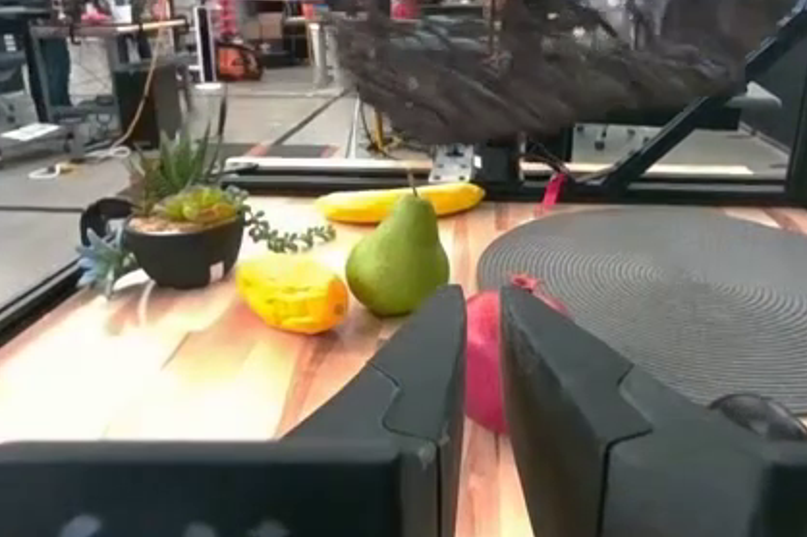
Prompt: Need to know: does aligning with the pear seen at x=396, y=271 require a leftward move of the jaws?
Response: yes

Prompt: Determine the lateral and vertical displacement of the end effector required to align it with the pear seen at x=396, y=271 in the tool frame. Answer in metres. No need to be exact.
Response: Left by 0.03 m, down by 0.16 m.

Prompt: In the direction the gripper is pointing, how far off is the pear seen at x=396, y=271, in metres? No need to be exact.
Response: Approx. 0.34 m.

